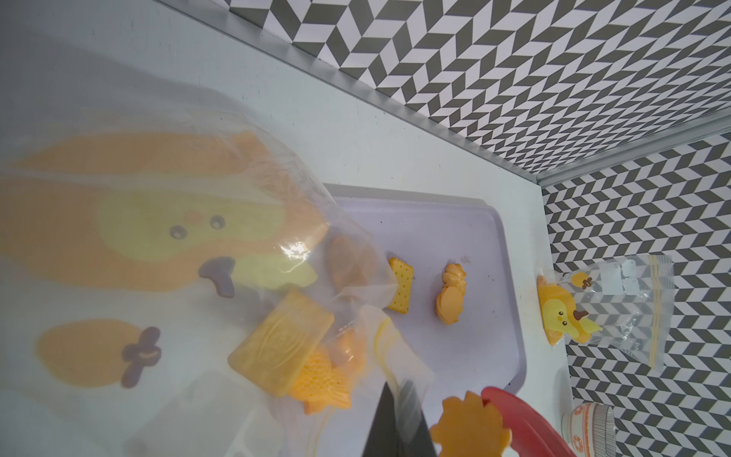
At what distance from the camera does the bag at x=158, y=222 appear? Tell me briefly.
About 15.0 cm from the camera.
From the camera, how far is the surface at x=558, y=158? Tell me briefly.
That's 61.5 cm.
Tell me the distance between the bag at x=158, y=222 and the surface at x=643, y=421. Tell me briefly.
Around 94.3 cm, point to point.
